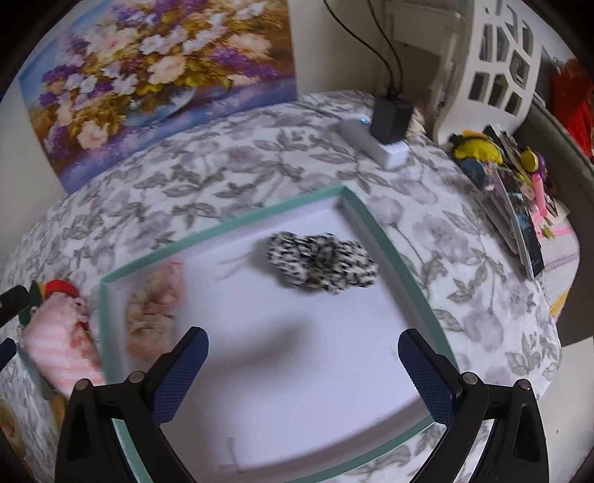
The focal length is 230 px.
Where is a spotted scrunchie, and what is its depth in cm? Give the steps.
Pixel: (322, 261)
Opposite edges: (265, 252), (378, 271)
Size in pixels = √((378 - 265)² + (271 - 252)²) = 115 px
True size ≈ 9.0 cm
Depth = focal length · true size / size in pixels = 230 · 9.0 / 115 = 18.0 cm
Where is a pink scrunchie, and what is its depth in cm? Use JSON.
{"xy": [154, 310], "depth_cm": 17.1}
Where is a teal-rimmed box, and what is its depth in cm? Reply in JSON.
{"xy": [374, 230], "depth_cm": 20.9}
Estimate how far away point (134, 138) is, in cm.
32.7
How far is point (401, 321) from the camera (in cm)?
18.8
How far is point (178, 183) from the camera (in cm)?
28.5
